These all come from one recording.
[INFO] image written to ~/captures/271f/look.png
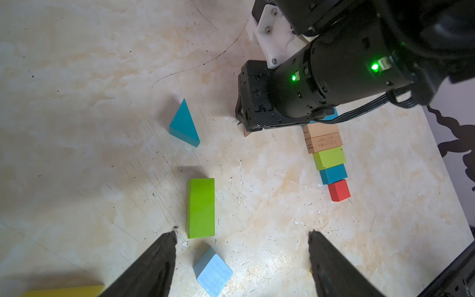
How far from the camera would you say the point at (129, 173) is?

approximately 8.2 in

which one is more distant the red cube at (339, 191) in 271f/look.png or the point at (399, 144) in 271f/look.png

the point at (399, 144) in 271f/look.png

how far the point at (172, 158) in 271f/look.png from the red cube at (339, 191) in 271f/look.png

approximately 10.8 in

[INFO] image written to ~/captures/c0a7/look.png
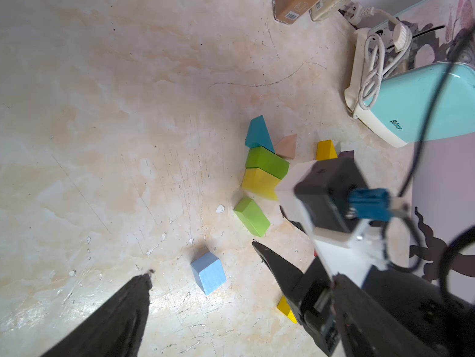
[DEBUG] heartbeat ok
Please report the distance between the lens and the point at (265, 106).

approximately 13.0 in

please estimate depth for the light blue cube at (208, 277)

approximately 9.7 in

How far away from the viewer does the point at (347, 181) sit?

approximately 4.6 in

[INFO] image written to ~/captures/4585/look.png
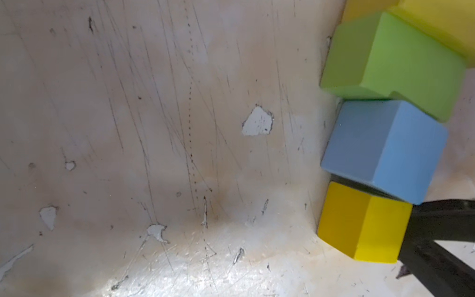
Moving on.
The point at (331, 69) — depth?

approximately 5.1 in

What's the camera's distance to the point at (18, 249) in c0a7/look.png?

approximately 7.2 in

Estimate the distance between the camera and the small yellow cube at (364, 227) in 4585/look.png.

approximately 4.9 in

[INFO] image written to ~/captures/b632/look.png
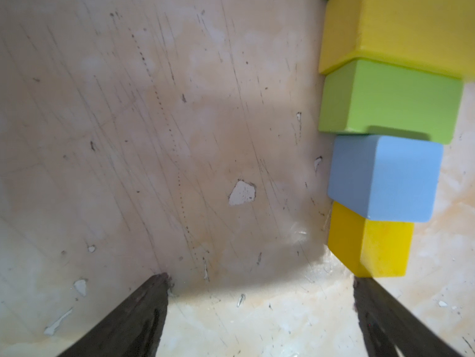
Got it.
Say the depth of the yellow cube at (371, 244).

approximately 3.2 in

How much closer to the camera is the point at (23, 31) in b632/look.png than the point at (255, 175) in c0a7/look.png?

8.2 in

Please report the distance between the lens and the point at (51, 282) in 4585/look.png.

approximately 3.9 in

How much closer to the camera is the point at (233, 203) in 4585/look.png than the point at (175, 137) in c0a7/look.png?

5.1 in

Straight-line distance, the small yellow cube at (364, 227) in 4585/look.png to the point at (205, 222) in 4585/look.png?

approximately 2.5 in

